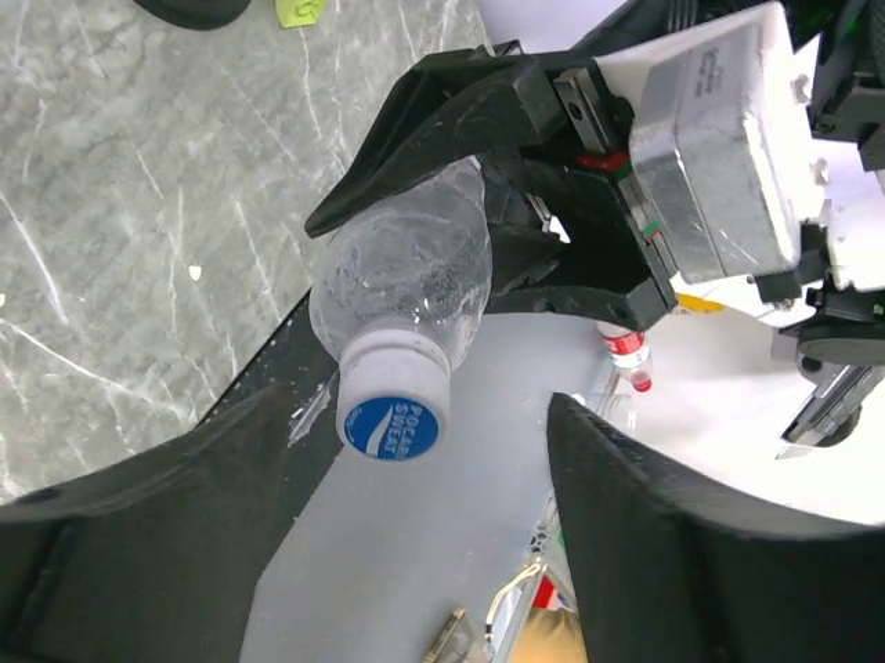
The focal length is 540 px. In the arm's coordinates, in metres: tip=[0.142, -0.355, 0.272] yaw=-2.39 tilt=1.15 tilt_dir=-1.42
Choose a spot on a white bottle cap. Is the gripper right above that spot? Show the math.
White bottle cap: pixel (394, 392)
Spot straight below the gripper: (419, 399)
Error right in the image ≈ -0.016 m
Error up in the image ≈ 0.004 m
Image right, in the arm's axes = (cos(yaw), sin(yaw)) = (cos(-2.39), sin(-2.39)) = (-0.731, -0.683)
Image up, in the arm's axes = (-sin(yaw), cos(yaw)) = (0.683, -0.731)
Move = error right × image right + error up × image up = -0.016 × (-0.731, -0.683) + 0.004 × (0.683, -0.731) = (0.014, 0.008) m
New position = tip + move = (0.142, -0.355) + (0.014, 0.008) = (0.156, -0.347) m
Length of the move = √(0.014² + 0.008²) = 0.016 m
Lined up (within 0.02 m)? 0.016 < 0.02, so yes
